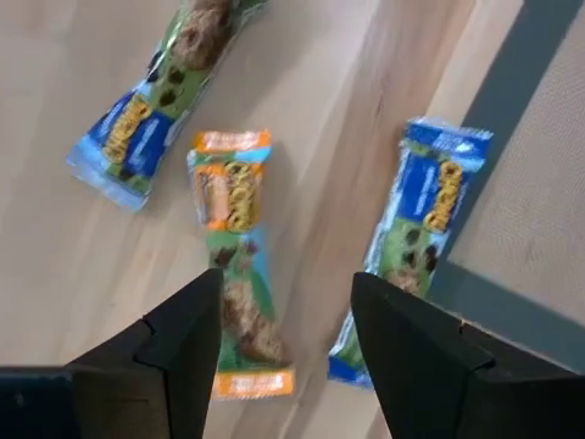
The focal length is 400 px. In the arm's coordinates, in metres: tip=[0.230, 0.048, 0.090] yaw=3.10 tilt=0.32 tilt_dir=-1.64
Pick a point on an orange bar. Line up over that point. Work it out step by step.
Orange bar: pixel (237, 255)
Going straight down, the gripper lands at: (277, 251)
Error right in the picture ≈ -0.021 m
Error up in the picture ≈ 0.000 m
Picture right, in the arm's axes = (cos(yaw), sin(yaw)) = (cos(3.10), sin(3.10)) = (-0.999, 0.042)
Picture up, in the arm's axes = (-sin(yaw), cos(yaw)) = (-0.042, -0.999)
Move = error right · picture right + error up · picture up = -0.021 · (-0.999, 0.042) + 0.000 · (-0.042, -0.999) = (0.021, -0.001) m
Target = tip + move = (0.230, 0.048) + (0.021, -0.001) = (0.251, 0.047) m
Length of the move = √(0.021² + (-0.001)²) = 0.021 m
Already lined up (within 0.02 m)? 0.021 ≥ 0.02, so no
